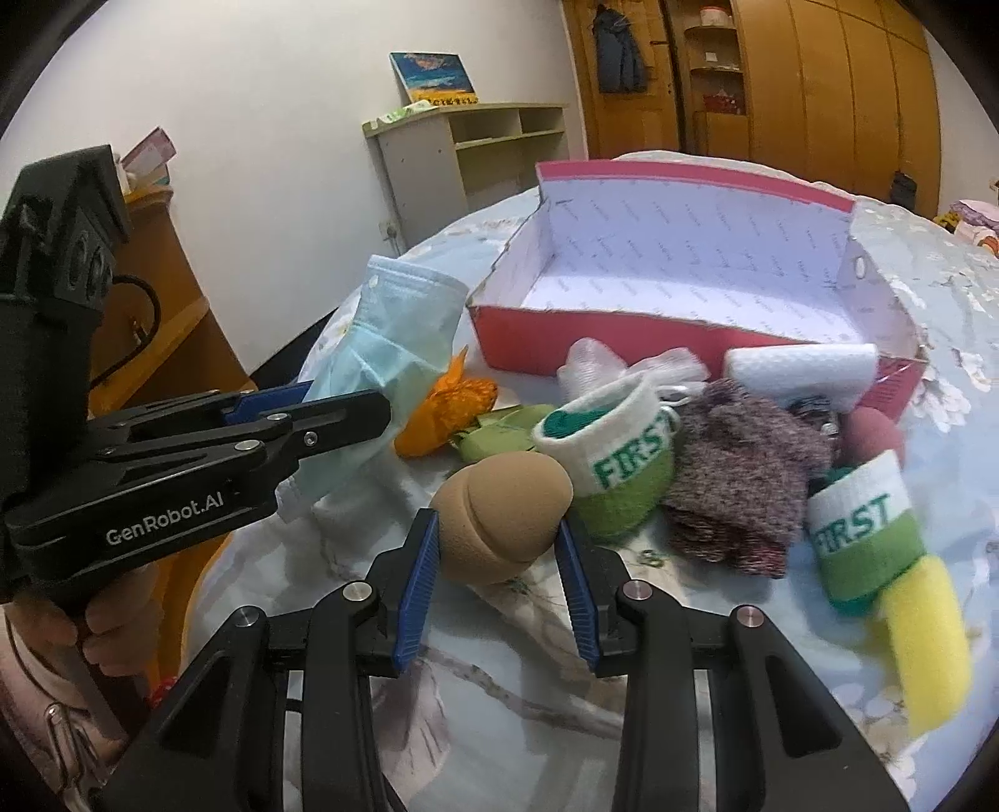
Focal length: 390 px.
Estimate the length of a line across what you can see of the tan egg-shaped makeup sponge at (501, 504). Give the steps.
Actual span ≈ 3.9 cm
Endpoints: (493, 456), (515, 578)
Apparent span = √((515 − 493)² + (578 − 456)²) = 124 px
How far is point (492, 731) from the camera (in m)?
0.104
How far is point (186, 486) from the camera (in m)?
0.061
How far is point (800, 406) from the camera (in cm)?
13.6
